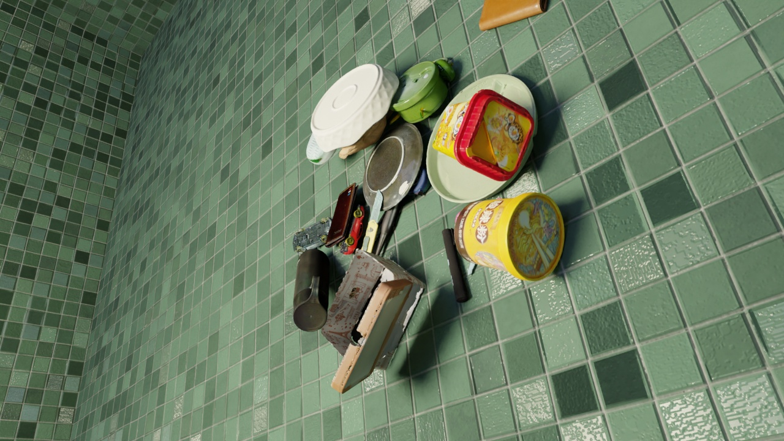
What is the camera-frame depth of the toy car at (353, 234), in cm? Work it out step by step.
Opposite edges: (363, 206), (342, 254)
Physical span across the view ≈ 10.5 cm
Apparent span = sqrt((363 - 342)^2 + (254 - 206)^2) = 52 px
Focal length ≈ 560 px
Depth = focal length * physical span / apparent span = 560 * 10.5 / 52 = 113.1 cm
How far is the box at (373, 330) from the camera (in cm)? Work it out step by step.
Opposite edges: (393, 260), (334, 390)
Physical span across the view ≈ 23.6 cm
Apparent span = sqrt((393 - 334)^2 + (390 - 260)^2) = 143 px
Depth = focal length * physical span / apparent span = 560 * 23.6 / 143 = 92.4 cm
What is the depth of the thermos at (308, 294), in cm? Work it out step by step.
Opposite edges: (313, 248), (310, 331)
Physical span across the view ≈ 16.0 cm
Apparent span = sqrt((313 - 310)^2 + (331 - 248)^2) = 83 px
Depth = focal length * physical span / apparent span = 560 * 16.0 / 83 = 108.0 cm
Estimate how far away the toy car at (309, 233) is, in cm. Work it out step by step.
Opposite edges: (292, 245), (330, 226)
Physical span across the view ≈ 9.3 cm
Apparent span = sqrt((330 - 292)^2 + (245 - 226)^2) = 42 px
Depth = focal length * physical span / apparent span = 560 * 9.3 / 42 = 124.0 cm
